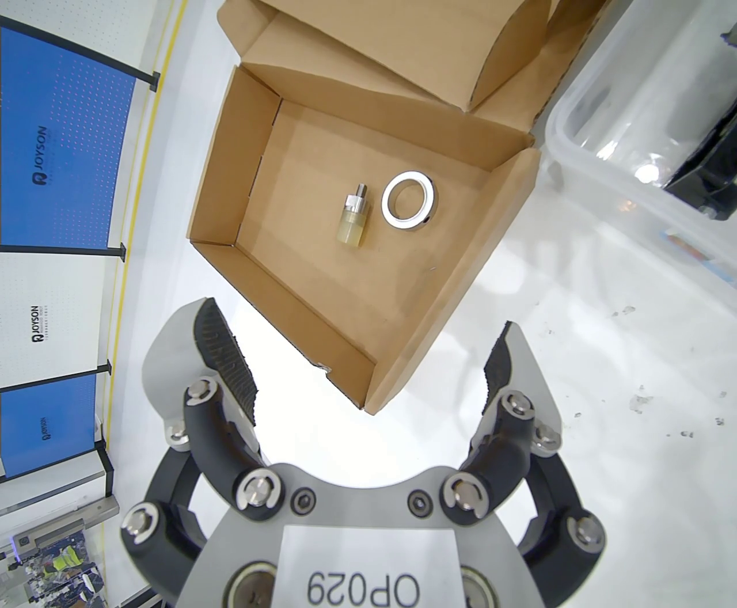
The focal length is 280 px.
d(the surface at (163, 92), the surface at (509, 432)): 91.4 in.
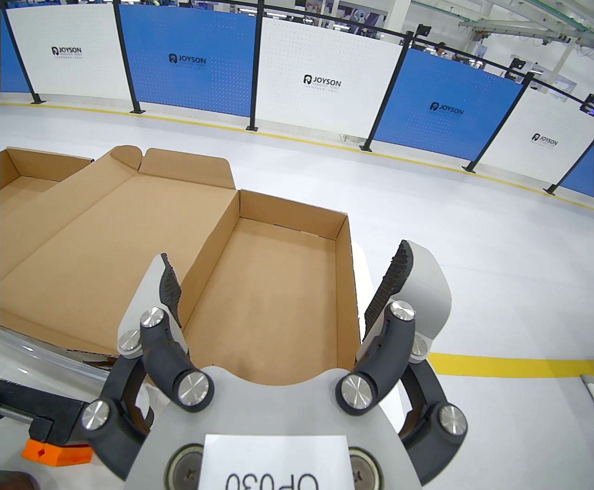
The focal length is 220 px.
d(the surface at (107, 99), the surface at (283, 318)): 124.1 in.
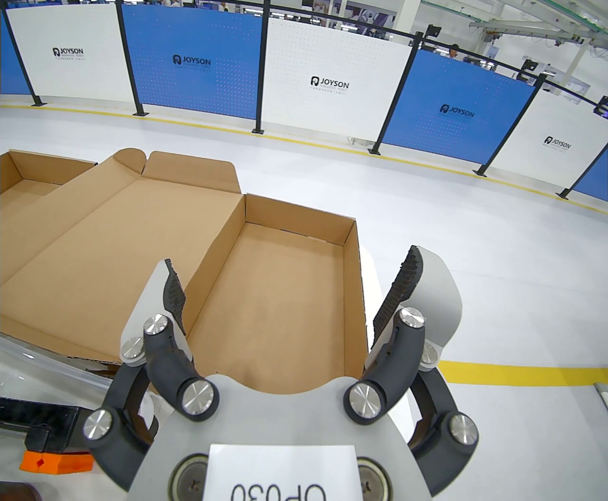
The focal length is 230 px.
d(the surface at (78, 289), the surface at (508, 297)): 69.4 in.
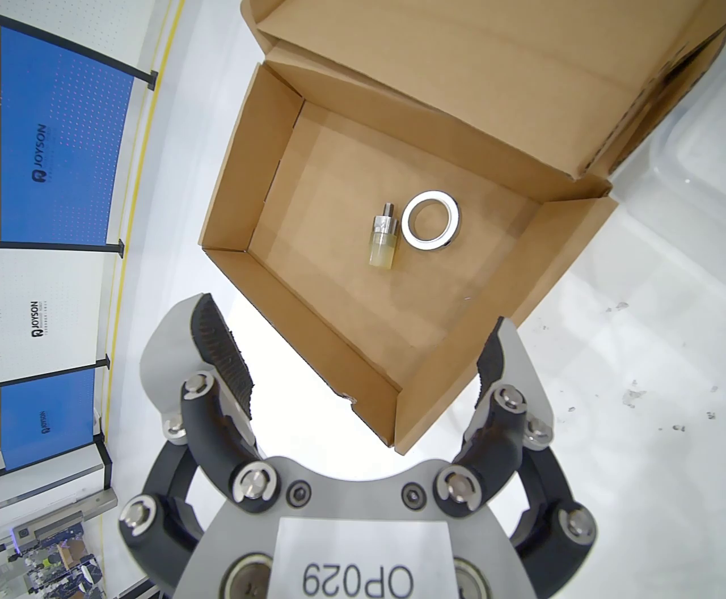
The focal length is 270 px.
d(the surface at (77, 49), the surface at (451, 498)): 92.2 in.
